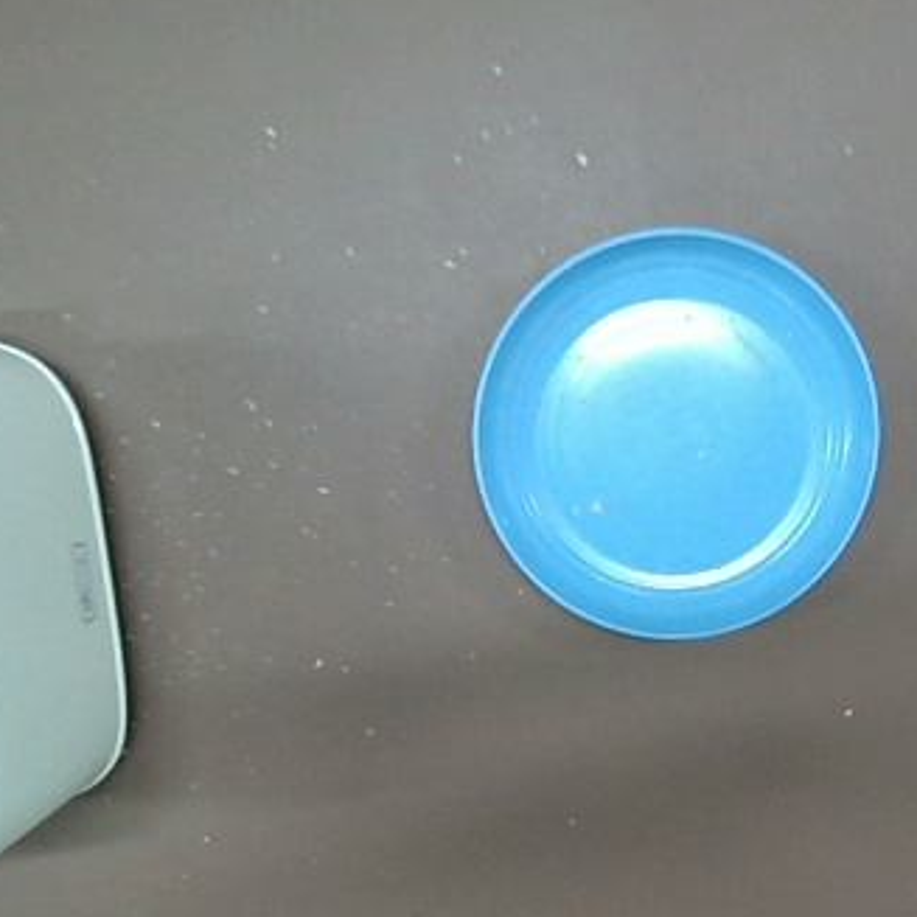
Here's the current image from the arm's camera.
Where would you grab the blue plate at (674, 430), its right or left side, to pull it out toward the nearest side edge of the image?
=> right
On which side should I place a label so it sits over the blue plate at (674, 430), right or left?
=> right
